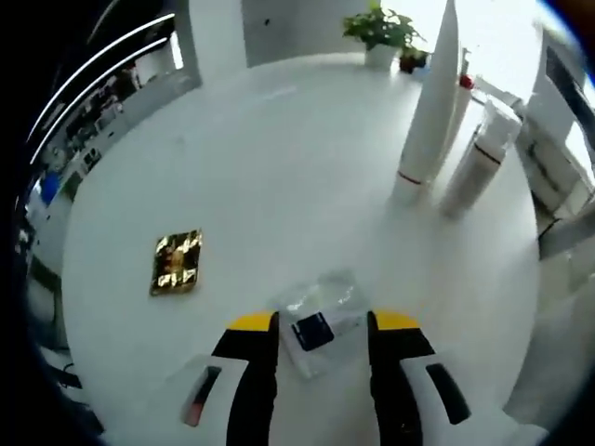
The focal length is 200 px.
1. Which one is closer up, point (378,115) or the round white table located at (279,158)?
The round white table located at (279,158) is in front.
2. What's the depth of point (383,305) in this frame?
About 12.5 centimetres.
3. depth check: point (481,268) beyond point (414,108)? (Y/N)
N
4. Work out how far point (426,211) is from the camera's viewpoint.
The depth is 17.0 centimetres.
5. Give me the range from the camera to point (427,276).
The camera is 13.5 centimetres from point (427,276).
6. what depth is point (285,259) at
Roughly 14.8 centimetres from the viewpoint.
